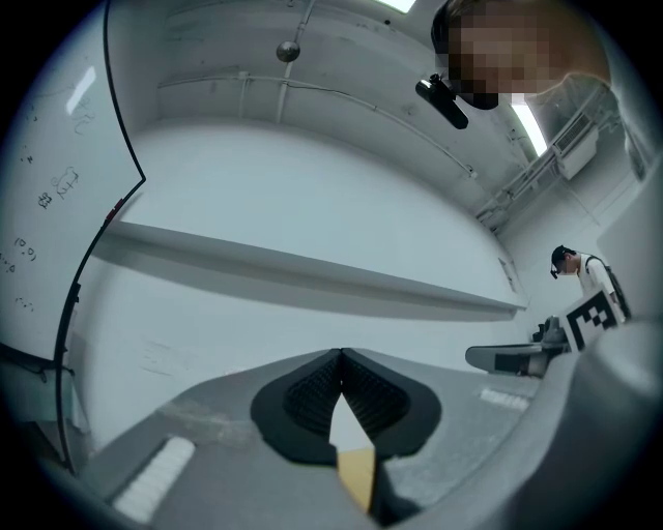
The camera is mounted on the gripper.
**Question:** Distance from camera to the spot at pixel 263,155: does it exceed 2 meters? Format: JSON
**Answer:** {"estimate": false}

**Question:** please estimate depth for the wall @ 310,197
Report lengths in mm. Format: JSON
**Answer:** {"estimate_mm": 735}

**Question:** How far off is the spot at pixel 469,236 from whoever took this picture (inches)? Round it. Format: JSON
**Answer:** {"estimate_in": 54}

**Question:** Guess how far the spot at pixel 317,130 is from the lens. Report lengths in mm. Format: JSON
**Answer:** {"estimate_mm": 1311}

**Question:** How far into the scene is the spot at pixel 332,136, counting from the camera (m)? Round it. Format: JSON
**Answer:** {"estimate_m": 1.36}

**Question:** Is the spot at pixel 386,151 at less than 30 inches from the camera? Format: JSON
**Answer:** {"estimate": false}

